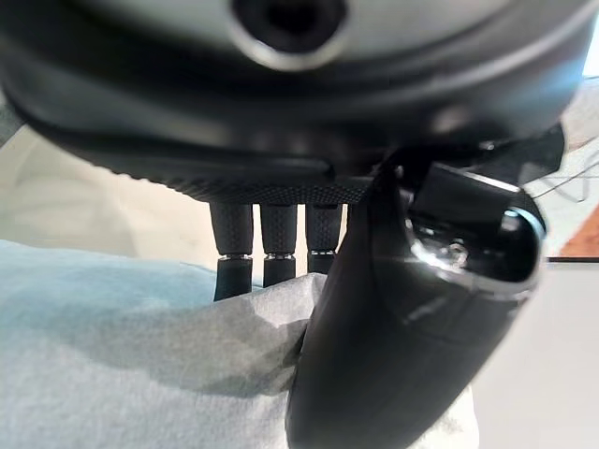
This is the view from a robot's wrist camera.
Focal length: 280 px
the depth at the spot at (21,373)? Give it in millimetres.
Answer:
104 millimetres
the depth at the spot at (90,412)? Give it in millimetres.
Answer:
103 millimetres
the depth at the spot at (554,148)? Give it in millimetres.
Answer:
78 millimetres
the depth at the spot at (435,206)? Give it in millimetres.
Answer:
65 millimetres
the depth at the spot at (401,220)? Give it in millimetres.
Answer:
62 millimetres
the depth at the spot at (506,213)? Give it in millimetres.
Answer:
69 millimetres
